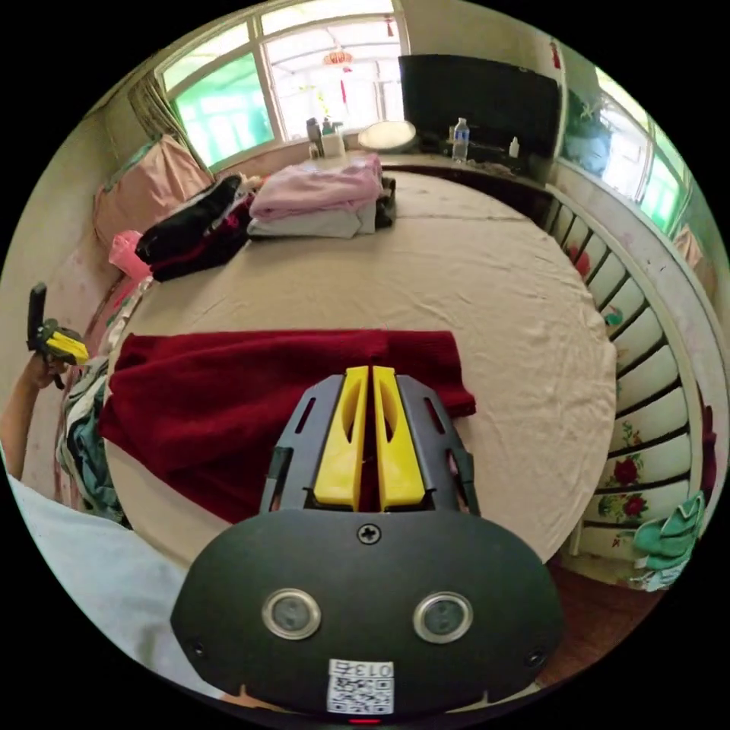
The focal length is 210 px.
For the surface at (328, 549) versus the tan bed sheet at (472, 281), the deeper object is the tan bed sheet at (472, 281).
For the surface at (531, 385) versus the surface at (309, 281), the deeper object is the surface at (309, 281).
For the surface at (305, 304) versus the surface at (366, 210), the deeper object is the surface at (366, 210).
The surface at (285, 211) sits 40.0 centimetres from the camera.
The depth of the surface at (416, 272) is 35.4 centimetres.
